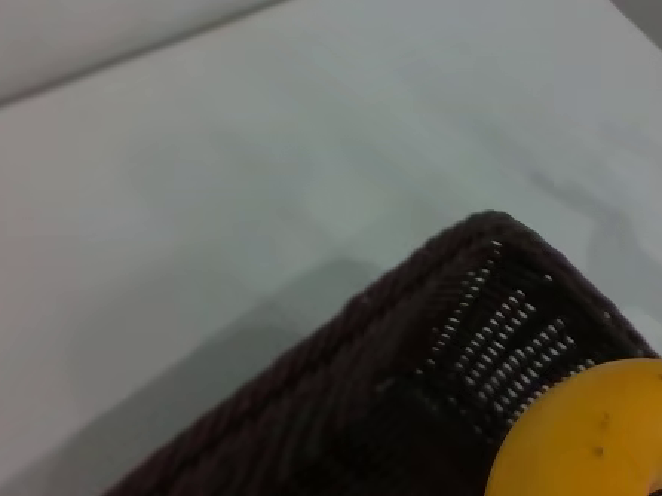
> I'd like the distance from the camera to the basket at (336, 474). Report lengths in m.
0.461 metres.
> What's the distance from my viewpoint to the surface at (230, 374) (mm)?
Somewhere near 486 millimetres.
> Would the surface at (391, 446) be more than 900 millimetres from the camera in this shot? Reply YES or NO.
NO
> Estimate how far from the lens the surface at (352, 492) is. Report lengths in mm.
About 459 millimetres.
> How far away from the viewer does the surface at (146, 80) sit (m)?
It's roughly 0.571 metres from the lens.
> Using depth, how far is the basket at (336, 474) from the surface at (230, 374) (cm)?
7.8 centimetres or so.
